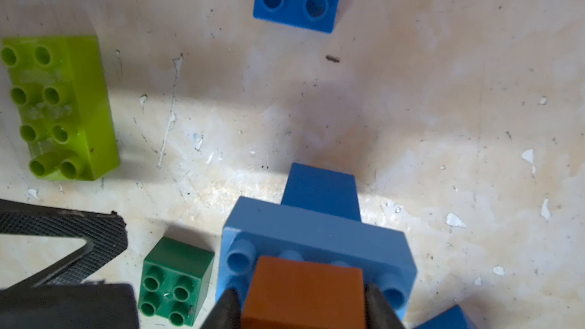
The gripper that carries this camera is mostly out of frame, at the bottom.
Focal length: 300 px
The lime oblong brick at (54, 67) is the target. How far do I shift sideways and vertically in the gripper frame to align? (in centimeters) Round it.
left: 11 cm, up: 5 cm

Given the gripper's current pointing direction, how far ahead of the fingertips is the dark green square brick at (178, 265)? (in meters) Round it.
0.05 m

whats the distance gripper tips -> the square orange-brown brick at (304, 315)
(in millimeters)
19 mm

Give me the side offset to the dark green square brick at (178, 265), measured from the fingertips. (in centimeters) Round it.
left: 6 cm

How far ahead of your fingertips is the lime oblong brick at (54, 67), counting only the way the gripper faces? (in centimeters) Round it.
7 cm

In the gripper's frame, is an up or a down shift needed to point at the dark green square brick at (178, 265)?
down

